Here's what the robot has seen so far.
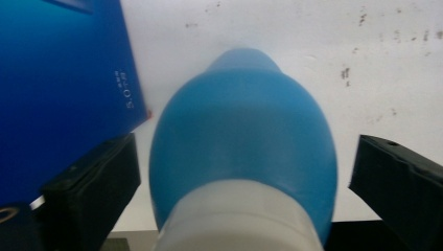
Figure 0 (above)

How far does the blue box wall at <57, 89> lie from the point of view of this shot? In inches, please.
~4.9 inches
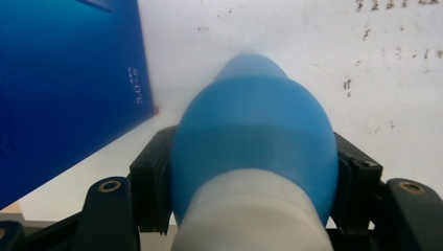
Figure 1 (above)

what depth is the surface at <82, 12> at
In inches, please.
~5.4 inches
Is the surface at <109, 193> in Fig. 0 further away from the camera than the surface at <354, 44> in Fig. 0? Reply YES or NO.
NO
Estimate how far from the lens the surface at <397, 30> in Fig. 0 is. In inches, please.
~7.3 inches
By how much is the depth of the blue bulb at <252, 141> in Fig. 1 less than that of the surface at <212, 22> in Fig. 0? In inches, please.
5.0 inches
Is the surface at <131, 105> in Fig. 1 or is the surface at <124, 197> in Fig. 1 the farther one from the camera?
the surface at <131, 105> in Fig. 1
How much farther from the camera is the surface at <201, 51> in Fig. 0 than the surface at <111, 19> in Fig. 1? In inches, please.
1.5 inches
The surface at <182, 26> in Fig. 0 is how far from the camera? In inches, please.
~7.9 inches
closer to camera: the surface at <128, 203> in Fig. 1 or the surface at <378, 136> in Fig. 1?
the surface at <128, 203> in Fig. 1
